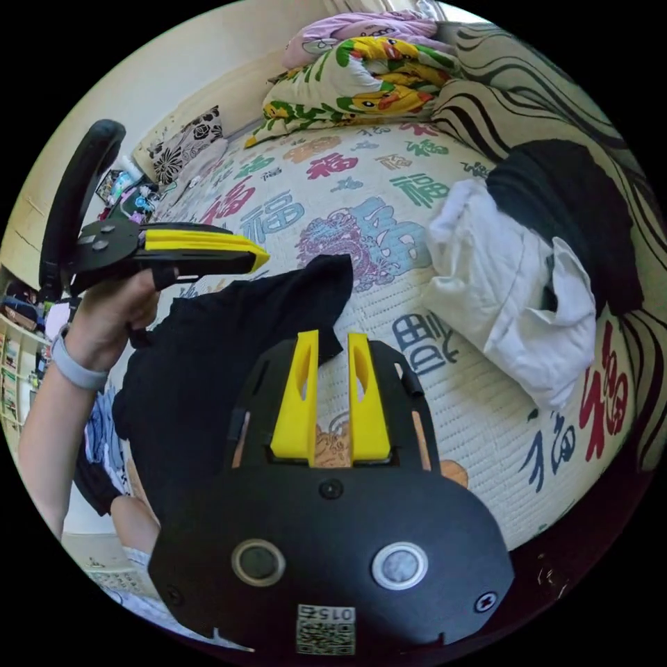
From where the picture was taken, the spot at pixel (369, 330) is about 18 cm away.
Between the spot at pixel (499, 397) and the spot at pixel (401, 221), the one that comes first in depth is the spot at pixel (499, 397).
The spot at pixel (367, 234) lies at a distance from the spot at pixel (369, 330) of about 13 cm.
